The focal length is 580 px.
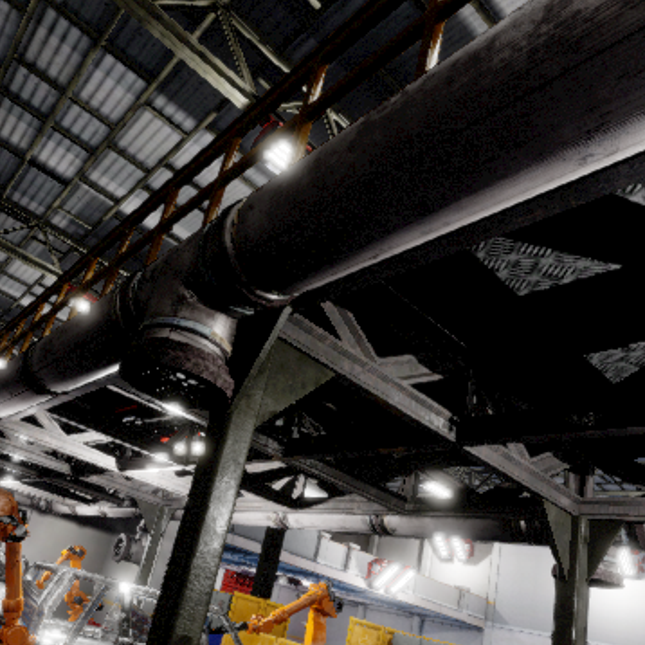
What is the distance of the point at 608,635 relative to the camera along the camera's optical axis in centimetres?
2375

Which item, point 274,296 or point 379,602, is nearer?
point 274,296

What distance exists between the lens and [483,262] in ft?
12.5

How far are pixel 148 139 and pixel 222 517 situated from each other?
9310mm

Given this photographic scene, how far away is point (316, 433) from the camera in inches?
241

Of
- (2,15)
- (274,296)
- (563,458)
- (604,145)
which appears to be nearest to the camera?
(604,145)

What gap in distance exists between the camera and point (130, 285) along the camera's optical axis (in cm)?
334

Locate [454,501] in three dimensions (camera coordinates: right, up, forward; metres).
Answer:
(1.46, -2.04, 6.46)

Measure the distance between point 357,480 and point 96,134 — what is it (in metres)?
8.11

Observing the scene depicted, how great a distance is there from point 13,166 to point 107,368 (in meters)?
9.98

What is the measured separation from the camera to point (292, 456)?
5604 millimetres

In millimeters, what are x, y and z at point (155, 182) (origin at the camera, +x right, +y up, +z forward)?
(-3347, 2678, 11600)

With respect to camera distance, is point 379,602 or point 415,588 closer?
point 415,588

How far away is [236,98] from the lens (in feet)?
26.3

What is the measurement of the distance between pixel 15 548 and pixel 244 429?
11.9 feet

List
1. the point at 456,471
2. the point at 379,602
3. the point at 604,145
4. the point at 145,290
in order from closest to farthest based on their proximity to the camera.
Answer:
1. the point at 604,145
2. the point at 145,290
3. the point at 456,471
4. the point at 379,602

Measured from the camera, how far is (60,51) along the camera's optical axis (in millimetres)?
9306

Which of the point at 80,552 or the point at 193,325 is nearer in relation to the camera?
the point at 193,325

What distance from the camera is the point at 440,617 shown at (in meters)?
27.0

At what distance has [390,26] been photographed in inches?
324

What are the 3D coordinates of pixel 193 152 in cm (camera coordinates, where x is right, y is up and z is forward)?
(-238, 297, 1072)

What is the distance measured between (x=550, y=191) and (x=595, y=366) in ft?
9.66

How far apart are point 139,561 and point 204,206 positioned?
7.45 m
